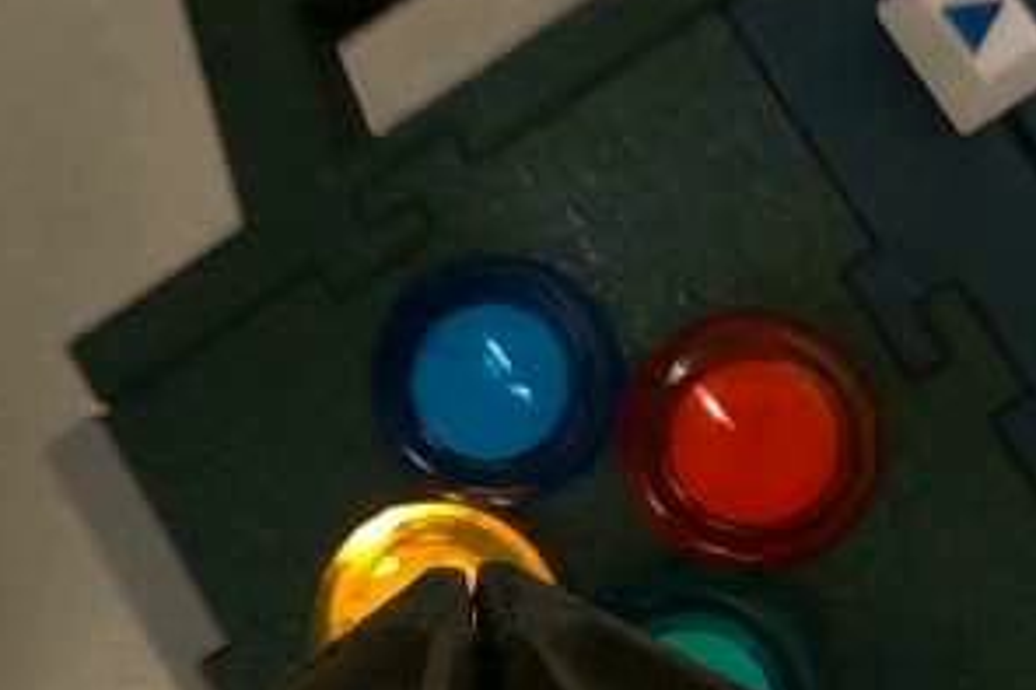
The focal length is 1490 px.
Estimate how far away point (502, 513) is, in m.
0.196
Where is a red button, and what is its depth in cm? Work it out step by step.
Pixel: (754, 432)
Endpoints: (621, 439), (876, 439)
Size in the image = 876 - 621 = 255 px
Physical size ~ 3.1 cm
Depth = focal length * physical size / size in the image = 1490 * 3.1 / 255 = 18.1 cm
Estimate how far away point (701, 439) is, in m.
0.181
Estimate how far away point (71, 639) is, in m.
0.298
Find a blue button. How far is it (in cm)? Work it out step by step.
Pixel: (488, 369)
Endpoints: (411, 381), (572, 381)
Size in the image = 572 - 411 = 161 px
Physical size ~ 2.0 cm
Depth = focal length * physical size / size in the image = 1490 * 2.0 / 161 = 18.5 cm
